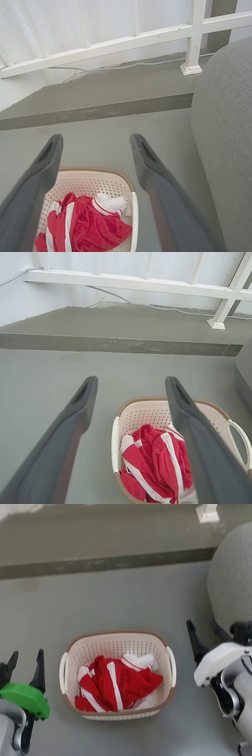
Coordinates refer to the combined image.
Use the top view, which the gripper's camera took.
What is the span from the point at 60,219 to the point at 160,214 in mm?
393

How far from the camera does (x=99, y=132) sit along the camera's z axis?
2.307 feet

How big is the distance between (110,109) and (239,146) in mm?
505

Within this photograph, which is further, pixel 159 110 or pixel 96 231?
pixel 159 110

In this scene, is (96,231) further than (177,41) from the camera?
No

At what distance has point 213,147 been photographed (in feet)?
1.199

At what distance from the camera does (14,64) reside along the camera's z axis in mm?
730

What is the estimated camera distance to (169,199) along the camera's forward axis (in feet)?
0.234

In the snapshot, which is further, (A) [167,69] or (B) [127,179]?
(A) [167,69]

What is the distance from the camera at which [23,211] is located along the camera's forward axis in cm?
5.6

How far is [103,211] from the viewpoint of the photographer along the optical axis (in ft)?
1.432

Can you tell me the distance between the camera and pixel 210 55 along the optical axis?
2.755 feet

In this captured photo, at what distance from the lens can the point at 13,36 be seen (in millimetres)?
697

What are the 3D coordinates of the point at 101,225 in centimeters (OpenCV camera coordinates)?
(-5.7, 23.4, 39.8)

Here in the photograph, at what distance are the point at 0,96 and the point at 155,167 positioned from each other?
95.8 cm

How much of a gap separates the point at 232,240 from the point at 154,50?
2.759ft

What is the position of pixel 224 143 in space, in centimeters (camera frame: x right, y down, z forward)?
(16.3, 2.9, 32.4)
